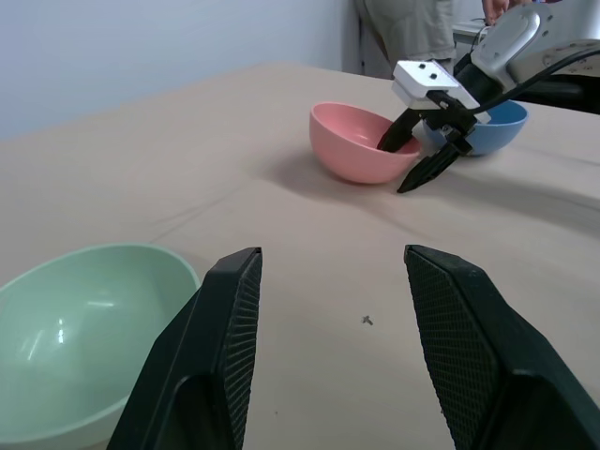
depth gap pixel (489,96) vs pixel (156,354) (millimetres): 286
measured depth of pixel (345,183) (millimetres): 410
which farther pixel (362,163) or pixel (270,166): pixel (270,166)
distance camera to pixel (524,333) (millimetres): 62
